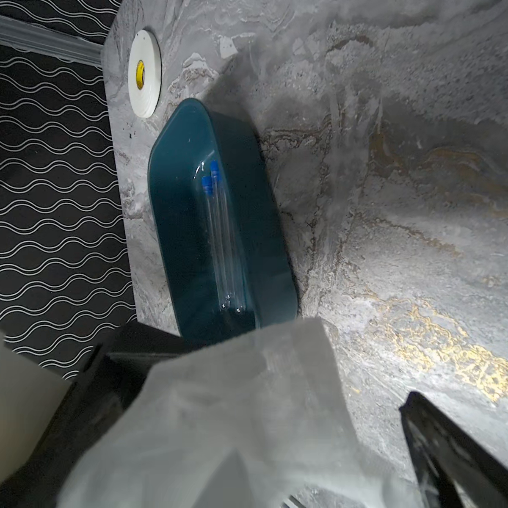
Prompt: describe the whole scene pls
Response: A teal bin with a couple of clear, blue-capped tubes sits on a grey marbled surface with gold flecks, near a white roll with a yellow centre. A black area with white wavy lines runs along the left side. Dark gripper parts and a blurry, whitish translucent sheet fill the bottom of the view.

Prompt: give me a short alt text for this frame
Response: A wrist camera view of a teal bin holding blue-capped clear tubes on a grey marbled surface.

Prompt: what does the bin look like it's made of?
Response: It looks like smooth, moulded plastic.

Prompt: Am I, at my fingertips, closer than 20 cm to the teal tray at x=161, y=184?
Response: no

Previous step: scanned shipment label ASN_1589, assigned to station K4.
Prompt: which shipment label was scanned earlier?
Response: ASN_1589

